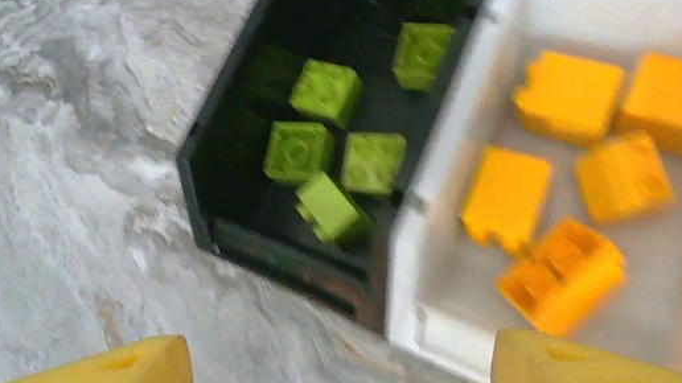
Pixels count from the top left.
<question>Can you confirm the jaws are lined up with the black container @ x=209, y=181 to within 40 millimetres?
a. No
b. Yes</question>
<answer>a</answer>
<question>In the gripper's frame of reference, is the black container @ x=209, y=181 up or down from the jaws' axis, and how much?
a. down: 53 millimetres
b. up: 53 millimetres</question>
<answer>a</answer>
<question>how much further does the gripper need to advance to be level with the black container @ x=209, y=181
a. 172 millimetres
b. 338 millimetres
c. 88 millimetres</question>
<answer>a</answer>
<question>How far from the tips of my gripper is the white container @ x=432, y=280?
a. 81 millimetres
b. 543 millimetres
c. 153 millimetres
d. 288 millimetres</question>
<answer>c</answer>
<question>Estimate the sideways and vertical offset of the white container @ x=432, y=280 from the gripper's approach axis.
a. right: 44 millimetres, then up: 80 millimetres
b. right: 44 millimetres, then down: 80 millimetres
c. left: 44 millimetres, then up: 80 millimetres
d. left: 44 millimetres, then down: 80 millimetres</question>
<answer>b</answer>
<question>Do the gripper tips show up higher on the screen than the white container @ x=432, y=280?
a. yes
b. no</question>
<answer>b</answer>
